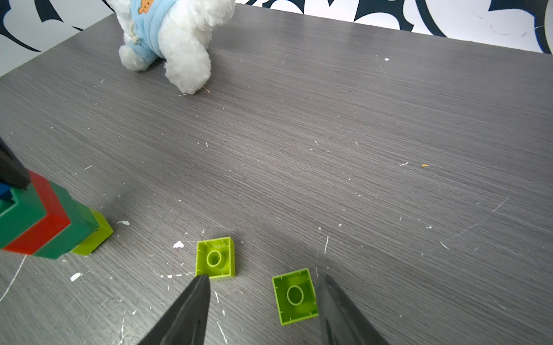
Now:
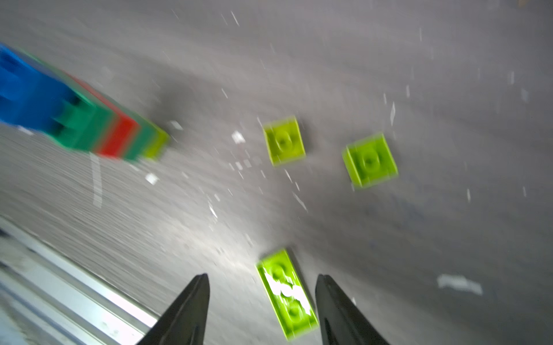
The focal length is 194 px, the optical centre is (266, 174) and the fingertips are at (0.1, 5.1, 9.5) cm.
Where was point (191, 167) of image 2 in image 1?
[120, 268]
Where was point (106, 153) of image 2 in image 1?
[18, 250]
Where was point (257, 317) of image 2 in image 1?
out of view
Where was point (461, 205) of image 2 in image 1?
out of view
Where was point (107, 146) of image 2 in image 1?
[19, 243]
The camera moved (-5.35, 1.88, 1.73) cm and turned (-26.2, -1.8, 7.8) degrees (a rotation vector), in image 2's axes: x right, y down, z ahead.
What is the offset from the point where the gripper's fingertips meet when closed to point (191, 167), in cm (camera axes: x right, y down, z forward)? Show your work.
Same point in image 1: (120, 268)
Lens distortion: small
With the camera's turn undone = (120, 268) rotated by (26.2, 1.8, -7.8) degrees = (152, 188)
Shift in x = 152 - 191 = -39 px
Pixels from centre = 152 - 266 = -114 px
Depth = (focal length × move right - pixels from centre × move ahead) / shift = (194 × (-5.35) - (-114) × 1.73) / (-39) = (-1037.9 - (-197.22)) / (-39) = -840.68 / (-39) = 21.6 cm
Right of the camera = (x - centre x) × depth / focal length = (191 - 266) × 21.6 / 194 = -8.4 cm
Down from the camera = (y - centre y) × depth / focal length = (167 - 174) × 21.6 / 194 = -0.8 cm
From the fingertips = (right, down, depth) - fingertips = (-8.4, -0.8, 21.6) - (0.1, 5.1, 9.5) = (-8.5, -5.9, 12.1) cm
Between the fingers? no
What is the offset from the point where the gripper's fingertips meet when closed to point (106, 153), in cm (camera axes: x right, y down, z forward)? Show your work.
Same point in image 1: (18, 250)
Lens distortion: small, but non-square pixels can throw off triangulation
Estimated depth ≈ 14.4 cm
Right of the camera = (x - centre x) × depth / focal length = (106 - 266) × 14.4 / 194 = -11.9 cm
Down from the camera = (y - centre y) × depth / focal length = (153 - 174) × 14.4 / 194 = -1.6 cm
From the fingertips = (right, down, depth) - fingertips = (-11.9, -1.6, 14.4) - (0.1, 5.1, 9.5) = (-12.0, -6.7, 4.9) cm
Between the fingers? no
